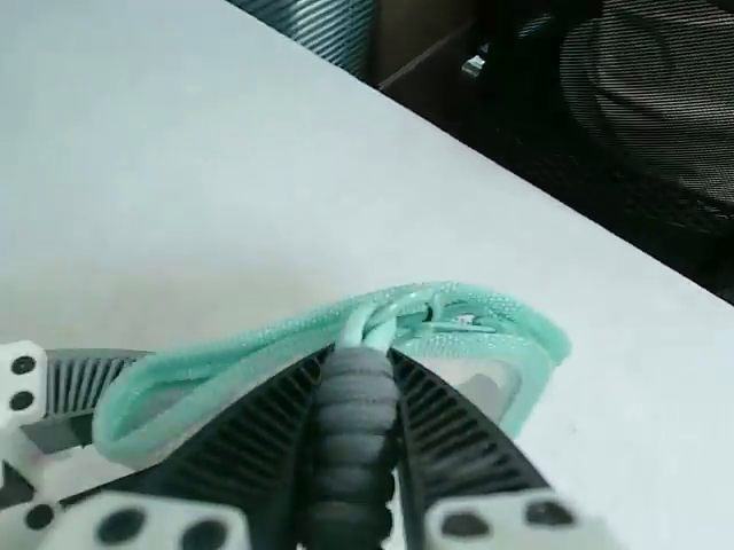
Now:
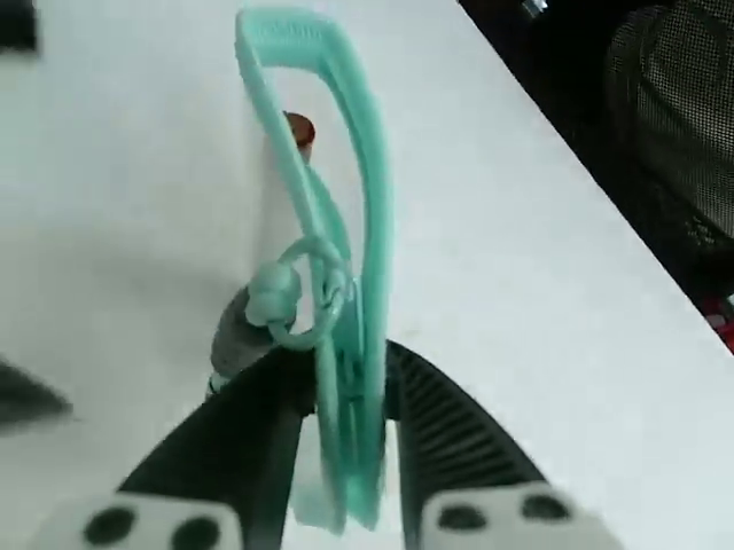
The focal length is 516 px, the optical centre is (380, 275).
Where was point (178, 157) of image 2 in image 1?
[164, 330]
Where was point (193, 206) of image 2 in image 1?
hidden
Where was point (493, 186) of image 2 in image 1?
[455, 258]
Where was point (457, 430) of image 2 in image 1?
on the gripper
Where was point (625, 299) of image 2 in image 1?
[616, 322]
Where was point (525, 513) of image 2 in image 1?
on the gripper
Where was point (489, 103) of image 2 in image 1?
[430, 187]
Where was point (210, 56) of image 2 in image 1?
[173, 234]
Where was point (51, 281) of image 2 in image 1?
[76, 479]
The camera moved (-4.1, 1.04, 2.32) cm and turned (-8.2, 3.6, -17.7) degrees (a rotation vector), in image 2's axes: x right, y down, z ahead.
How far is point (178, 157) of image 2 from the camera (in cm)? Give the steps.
Match in image 1: (164, 330)
Lens distortion: small
Corrected for the turn = (164, 330) rotated by (8.2, -3.6, 17.7) degrees = (129, 182)
Parallax in x = 129 − 178 = -49 px
Pixels from centre = 129 − 380 = -251 px
Depth = (focal length × move right − pixels from centre × move ahead) / parallax = (516 × (-4.1) − (-251) × 2.32) / (-49) = (-2115.6 − (-582.32)) / (-49) = -1533.28 / (-49) = 31.3 cm
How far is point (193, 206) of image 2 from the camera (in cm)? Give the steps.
Match in image 1: hidden, so can't triangulate
Depth by eye ≈ 30.2 cm
